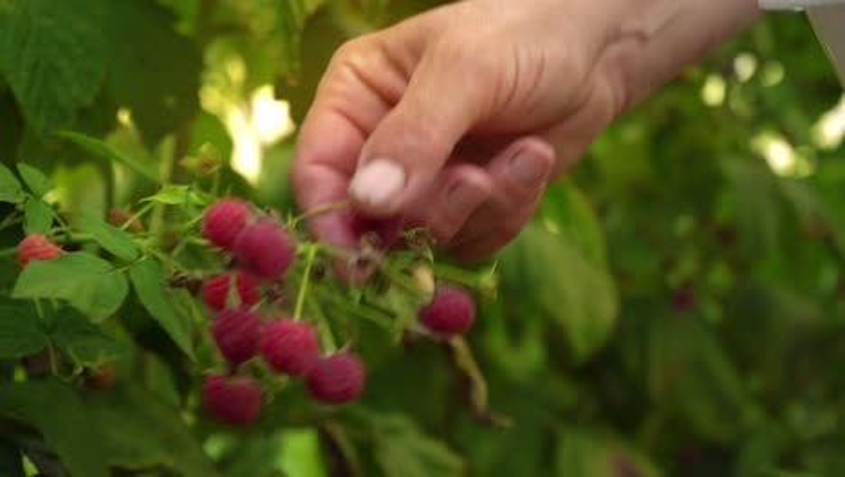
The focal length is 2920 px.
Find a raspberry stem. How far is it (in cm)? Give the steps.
Pixel: (306, 280)
Edges: (297, 320), (313, 244)
Size in pixels = √((313 − 297)² + (320 − 244)²) = 78 px
Physical size ≈ 2.2 cm
Depth = focal length × physical size ÷ size in pixels = 2920 × 2.2 ÷ 78 = 82.4 cm
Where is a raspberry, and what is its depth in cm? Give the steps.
Pixel: (264, 250)
Edges: (241, 233), (289, 264)
Size in pixels = √((289 − 241)² + (264 − 233)²) = 57 px
Physical size ≈ 1.6 cm
Depth = focal length × physical size ÷ size in pixels = 2920 × 1.6 ÷ 57 = 82.0 cm
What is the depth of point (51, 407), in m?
0.868
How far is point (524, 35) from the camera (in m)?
0.943
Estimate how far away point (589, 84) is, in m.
1.003
